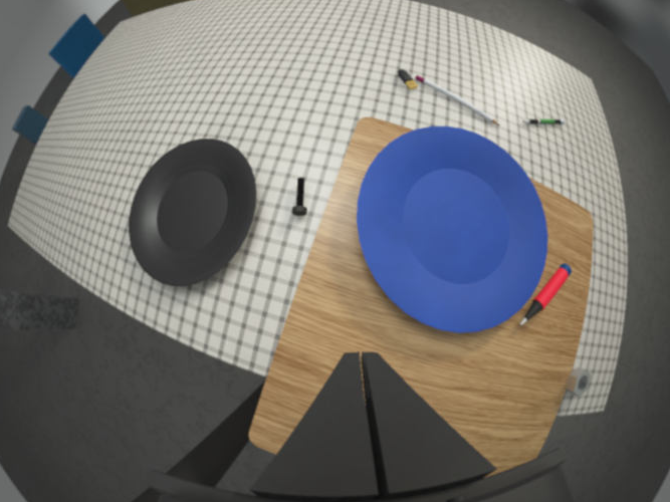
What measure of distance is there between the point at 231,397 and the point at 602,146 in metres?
1.422

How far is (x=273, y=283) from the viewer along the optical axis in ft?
0.868

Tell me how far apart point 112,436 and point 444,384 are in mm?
1864

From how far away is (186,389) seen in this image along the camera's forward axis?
1.009m

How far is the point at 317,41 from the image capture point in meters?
0.325

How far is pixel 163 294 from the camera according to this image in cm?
26.6

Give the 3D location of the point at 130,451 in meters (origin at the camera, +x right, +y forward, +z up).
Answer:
(-1.167, 0.932, -1.161)

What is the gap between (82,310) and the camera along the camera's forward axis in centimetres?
108.3

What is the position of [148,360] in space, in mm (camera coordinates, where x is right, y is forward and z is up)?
(-910, 1033, -544)

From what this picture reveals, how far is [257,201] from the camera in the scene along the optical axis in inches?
11.04

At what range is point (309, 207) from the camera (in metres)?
0.277

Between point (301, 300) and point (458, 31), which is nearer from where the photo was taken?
point (301, 300)

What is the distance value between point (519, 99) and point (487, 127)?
10.5cm

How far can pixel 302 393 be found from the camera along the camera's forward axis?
24.2 cm

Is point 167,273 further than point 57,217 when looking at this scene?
No

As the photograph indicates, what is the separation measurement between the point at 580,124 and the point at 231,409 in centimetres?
143.9

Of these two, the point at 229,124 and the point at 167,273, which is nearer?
the point at 167,273

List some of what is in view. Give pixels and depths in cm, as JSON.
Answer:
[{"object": "marker", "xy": [547, 291], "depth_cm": 23.4}, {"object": "plate", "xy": [452, 229], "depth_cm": 26.2}, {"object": "nut", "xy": [574, 382], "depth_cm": 21.4}, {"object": "bolt", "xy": [299, 199], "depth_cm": 26.7}, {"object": "pen", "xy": [456, 98], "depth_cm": 29.3}, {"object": "plug", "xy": [407, 79], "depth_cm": 29.5}]
